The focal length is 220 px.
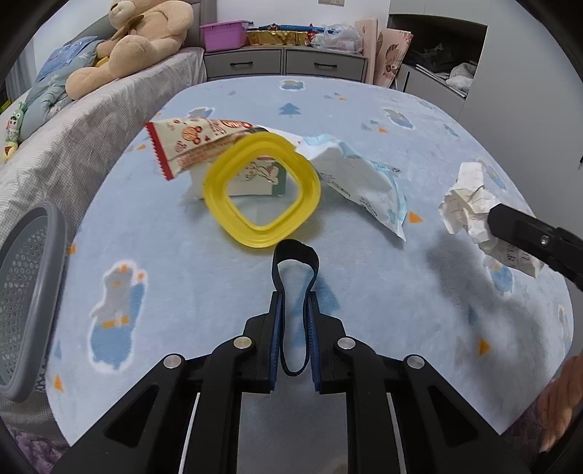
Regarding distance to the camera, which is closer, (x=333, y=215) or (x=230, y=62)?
(x=333, y=215)

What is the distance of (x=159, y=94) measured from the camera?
0.60 m

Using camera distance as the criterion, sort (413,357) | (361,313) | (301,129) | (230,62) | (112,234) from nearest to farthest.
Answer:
(413,357) < (361,313) < (112,234) < (301,129) < (230,62)

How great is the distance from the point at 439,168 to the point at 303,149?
22.0 centimetres

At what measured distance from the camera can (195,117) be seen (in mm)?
286

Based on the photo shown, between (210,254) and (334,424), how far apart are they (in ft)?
0.46

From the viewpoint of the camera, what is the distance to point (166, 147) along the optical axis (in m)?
0.13

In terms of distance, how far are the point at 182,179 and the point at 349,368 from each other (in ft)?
0.71

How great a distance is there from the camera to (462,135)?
1.140 ft

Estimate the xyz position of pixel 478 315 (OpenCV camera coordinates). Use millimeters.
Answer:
(155, 56, 133)

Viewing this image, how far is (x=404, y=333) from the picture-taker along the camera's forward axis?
0.421 ft

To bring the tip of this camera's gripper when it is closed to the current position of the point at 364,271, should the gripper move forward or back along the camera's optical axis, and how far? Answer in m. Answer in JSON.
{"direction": "forward", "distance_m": 0.023}

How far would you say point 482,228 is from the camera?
0.10m

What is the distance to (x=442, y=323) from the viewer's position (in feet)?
0.43

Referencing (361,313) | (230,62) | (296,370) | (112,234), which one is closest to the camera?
(296,370)

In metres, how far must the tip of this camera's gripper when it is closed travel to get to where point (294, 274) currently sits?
0.03

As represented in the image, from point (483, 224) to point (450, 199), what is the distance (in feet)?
0.09

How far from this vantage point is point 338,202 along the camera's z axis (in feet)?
0.62

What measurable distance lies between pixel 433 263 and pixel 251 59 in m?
1.35

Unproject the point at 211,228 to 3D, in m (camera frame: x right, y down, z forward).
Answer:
(-0.064, -0.016, 0.168)

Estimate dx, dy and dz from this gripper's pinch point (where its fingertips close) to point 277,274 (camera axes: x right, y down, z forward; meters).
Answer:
(-0.009, -0.020, 0.004)

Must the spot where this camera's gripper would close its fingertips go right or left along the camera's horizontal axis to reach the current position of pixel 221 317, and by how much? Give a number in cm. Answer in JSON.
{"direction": "left", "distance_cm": 4.4}

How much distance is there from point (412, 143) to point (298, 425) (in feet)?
1.16

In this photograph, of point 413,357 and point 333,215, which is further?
point 333,215

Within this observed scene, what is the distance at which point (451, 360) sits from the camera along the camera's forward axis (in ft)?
0.38

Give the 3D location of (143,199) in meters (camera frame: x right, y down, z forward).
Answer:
(-0.148, -0.049, 0.184)
